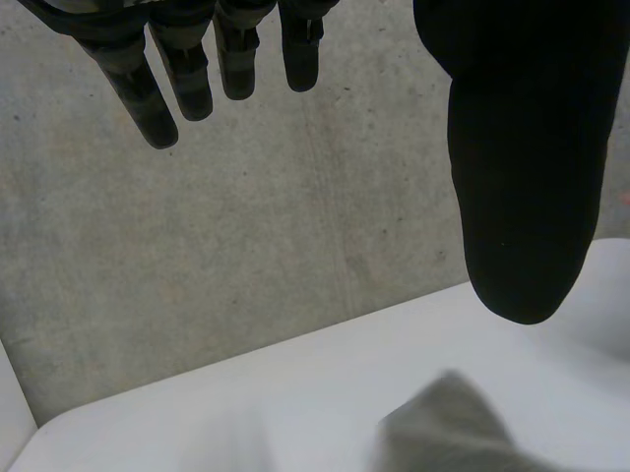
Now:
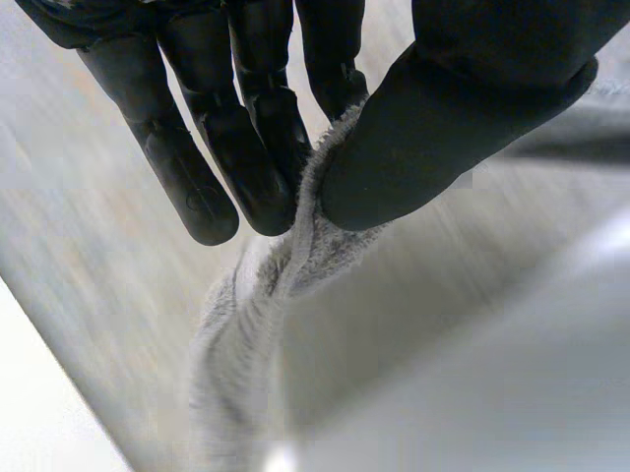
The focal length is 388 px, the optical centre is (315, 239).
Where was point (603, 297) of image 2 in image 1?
[417, 333]
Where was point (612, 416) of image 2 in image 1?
[371, 408]
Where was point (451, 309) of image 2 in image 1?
[317, 309]
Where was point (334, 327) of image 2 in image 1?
[220, 297]
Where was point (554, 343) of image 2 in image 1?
[370, 355]
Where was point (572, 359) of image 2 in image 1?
[373, 368]
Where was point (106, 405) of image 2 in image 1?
[2, 307]
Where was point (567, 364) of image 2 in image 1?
[368, 371]
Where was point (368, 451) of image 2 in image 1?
[213, 396]
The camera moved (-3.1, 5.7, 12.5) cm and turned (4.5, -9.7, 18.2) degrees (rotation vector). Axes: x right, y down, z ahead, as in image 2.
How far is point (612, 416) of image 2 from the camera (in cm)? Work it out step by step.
In image 1: (371, 408)
Lens distortion: small
With the camera's turn undone = (371, 408) rotated by (-4.5, 9.7, -18.2) degrees = (504, 416)
Parallax in x = 504 - 612 = -108 px
Pixels from centre = 504 - 315 = 189 px
Depth = (focal length * move right - pixels from centre * move ahead) / parallax = (388 * (-3.1) - 189 * 12.5) / (-108) = (-1202.8 - 2362.5) / (-108) = -3565.3 / (-108) = 33.0 cm
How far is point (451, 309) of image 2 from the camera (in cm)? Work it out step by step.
In image 1: (317, 309)
Lens distortion: small
With the camera's turn undone = (317, 309) rotated by (-4.5, 9.7, -18.2) degrees = (411, 327)
Parallax in x = 411 - 451 = -40 px
Pixels from centre = 411 - 315 = 96 px
Depth = (focal length * move right - pixels from centre * move ahead) / parallax = (388 * (-3.1) - 96 * 12.5) / (-40) = (-1202.8 - 1200) / (-40) = -2402.8 / (-40) = 60.1 cm
